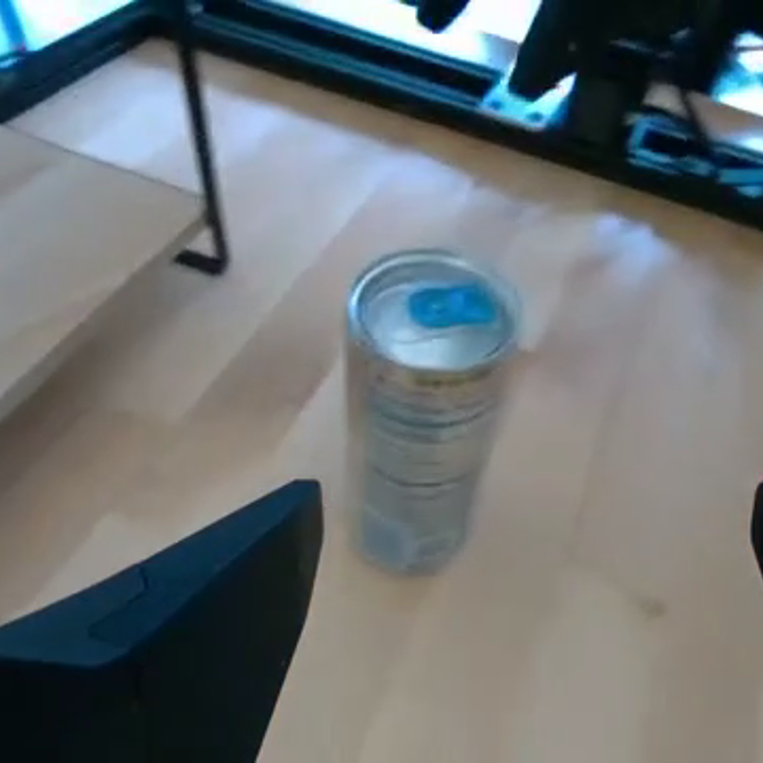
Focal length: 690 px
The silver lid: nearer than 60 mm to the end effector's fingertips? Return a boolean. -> False
